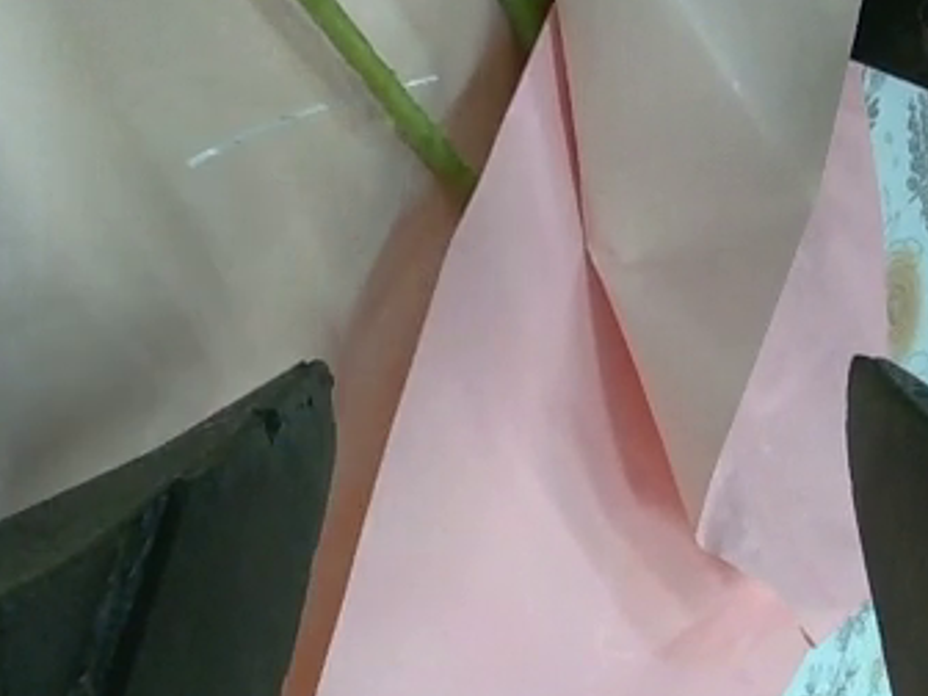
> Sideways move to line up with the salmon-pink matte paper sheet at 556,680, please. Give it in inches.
Maybe 0.3 inches left.
